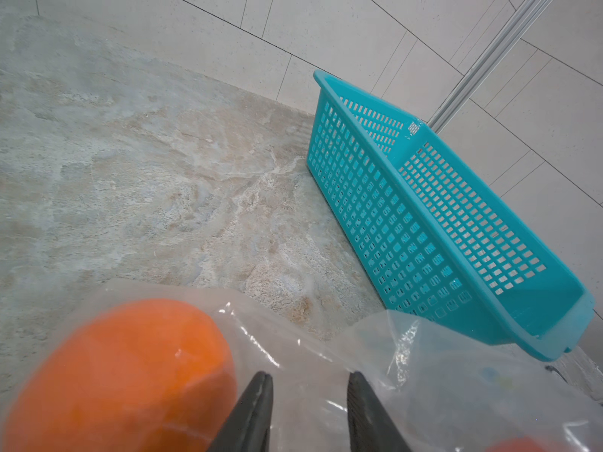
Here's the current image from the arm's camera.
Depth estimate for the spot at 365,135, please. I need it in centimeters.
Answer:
About 24.3 cm
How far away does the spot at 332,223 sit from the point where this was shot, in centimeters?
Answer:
About 31.3 cm
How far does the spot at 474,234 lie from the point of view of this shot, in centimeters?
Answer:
About 36.9 cm
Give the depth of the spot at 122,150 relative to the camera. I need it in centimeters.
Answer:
About 24.0 cm
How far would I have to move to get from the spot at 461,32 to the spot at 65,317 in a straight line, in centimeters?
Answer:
About 76.1 cm
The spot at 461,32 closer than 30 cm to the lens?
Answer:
No
